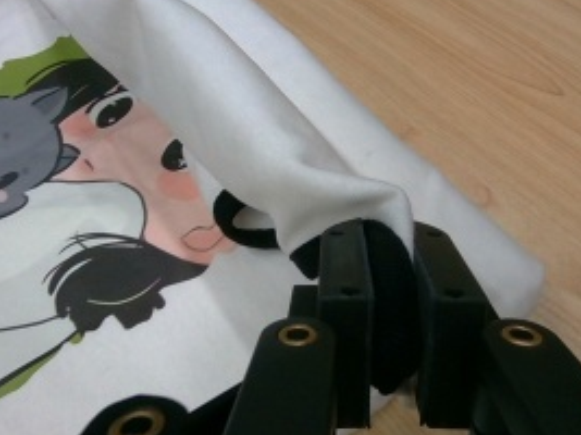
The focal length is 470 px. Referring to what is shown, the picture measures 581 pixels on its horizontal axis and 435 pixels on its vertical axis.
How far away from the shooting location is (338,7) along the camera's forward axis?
235mm

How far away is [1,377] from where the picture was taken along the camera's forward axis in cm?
15.3

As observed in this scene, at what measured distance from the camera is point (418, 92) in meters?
0.197

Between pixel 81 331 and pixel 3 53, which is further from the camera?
pixel 3 53

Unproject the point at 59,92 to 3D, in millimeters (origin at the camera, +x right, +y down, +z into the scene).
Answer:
(-102, -56, 222)

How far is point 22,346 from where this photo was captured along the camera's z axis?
157 millimetres

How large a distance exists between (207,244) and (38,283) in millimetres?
59

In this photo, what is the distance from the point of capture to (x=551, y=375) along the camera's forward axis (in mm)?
59

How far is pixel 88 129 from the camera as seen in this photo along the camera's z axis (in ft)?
0.678

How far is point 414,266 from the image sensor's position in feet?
0.303

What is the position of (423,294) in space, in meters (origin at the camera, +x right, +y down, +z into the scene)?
(0.024, 0.014, 0.082)

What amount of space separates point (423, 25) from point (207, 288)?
0.518 feet

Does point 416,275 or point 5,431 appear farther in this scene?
point 5,431

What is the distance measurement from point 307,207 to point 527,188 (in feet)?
0.313

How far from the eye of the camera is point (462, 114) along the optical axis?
7.37 inches

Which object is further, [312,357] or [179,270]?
[179,270]

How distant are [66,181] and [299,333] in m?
0.152
